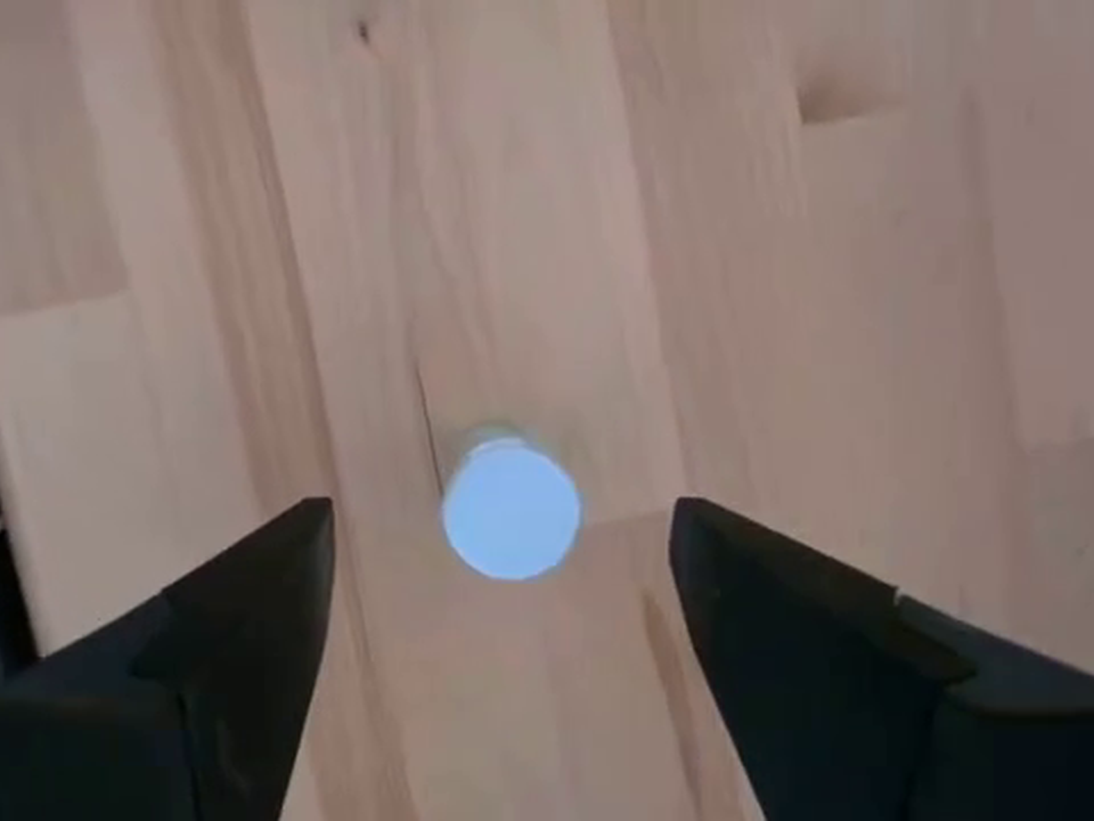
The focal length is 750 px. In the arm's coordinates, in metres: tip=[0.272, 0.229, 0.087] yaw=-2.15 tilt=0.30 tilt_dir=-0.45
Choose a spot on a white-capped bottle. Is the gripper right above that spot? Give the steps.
White-capped bottle: at (511, 507)
Where the gripper would land: (509, 494)
Error right in the image ≈ 0.001 m
Error up in the image ≈ -0.003 m
Image right, in the arm's axes = (cos(yaw), sin(yaw)) = (cos(-2.15), sin(-2.15)) = (-0.547, -0.837)
Image up, in the arm's axes = (-sin(yaw), cos(yaw)) = (0.837, -0.547)
Move = error right × image right + error up × image up = 0.001 × (-0.547, -0.837) + (-0.003) × (0.837, -0.547) = (-0.003, 0.001) m
New position = tip + move = (0.272, 0.229) + (-0.003, 0.001) = (0.269, 0.230) m
Distance to move = √((-0.003)² + 0.001²) = 0.003 m
Lined up (within 0.02 m)? 0.003 < 0.02, so yes
